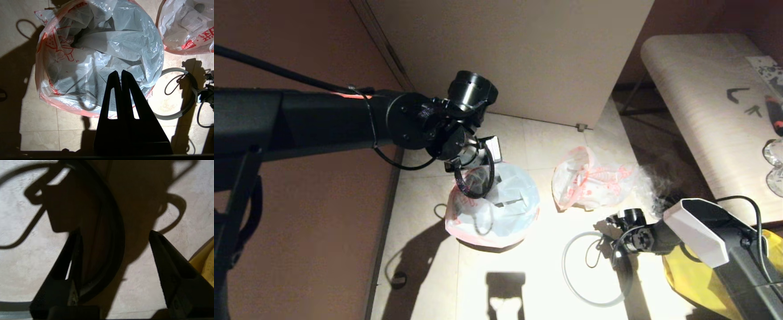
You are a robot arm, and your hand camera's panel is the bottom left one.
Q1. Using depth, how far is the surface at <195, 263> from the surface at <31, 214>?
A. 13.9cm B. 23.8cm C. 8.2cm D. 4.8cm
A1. B

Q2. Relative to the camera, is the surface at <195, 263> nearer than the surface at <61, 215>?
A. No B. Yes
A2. A

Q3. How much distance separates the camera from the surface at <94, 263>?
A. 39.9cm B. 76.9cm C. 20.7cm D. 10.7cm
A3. C

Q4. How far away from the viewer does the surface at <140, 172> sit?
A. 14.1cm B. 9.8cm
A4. A

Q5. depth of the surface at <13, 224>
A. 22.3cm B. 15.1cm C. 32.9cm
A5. B

